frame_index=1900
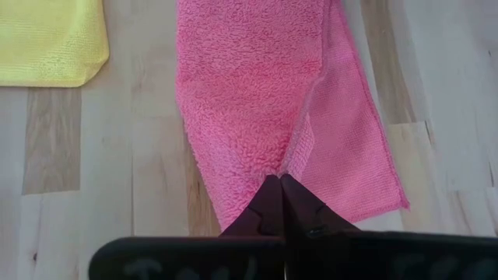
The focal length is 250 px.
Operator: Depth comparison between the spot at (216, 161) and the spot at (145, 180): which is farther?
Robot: The spot at (145, 180), by depth.
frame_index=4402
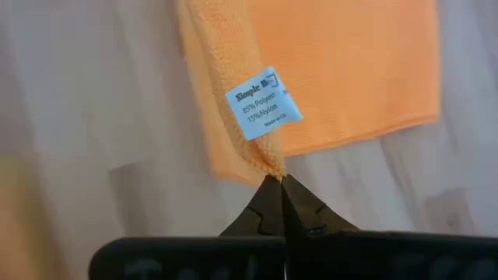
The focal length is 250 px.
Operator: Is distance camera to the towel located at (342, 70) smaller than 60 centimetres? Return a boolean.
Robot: True
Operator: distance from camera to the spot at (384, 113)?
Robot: Roughly 23.2 centimetres.
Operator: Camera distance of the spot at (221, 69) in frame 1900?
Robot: I'd say 20.8 centimetres.
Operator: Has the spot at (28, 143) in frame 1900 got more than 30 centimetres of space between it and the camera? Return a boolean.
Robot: False
